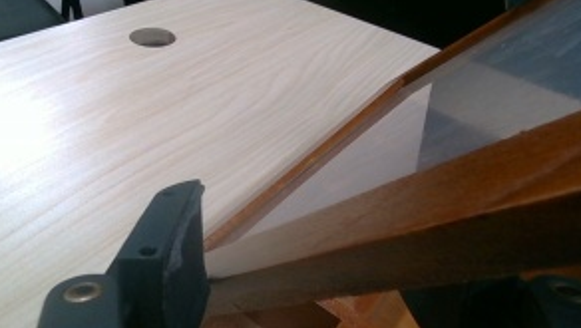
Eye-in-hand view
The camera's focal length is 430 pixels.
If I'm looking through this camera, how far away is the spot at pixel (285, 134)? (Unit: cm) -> Roughly 36.6 cm
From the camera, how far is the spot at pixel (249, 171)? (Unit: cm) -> Roughly 32.2 cm
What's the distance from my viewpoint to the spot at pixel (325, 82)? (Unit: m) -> Roughly 0.449 m
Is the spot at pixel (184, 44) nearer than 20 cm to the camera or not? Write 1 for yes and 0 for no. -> 0
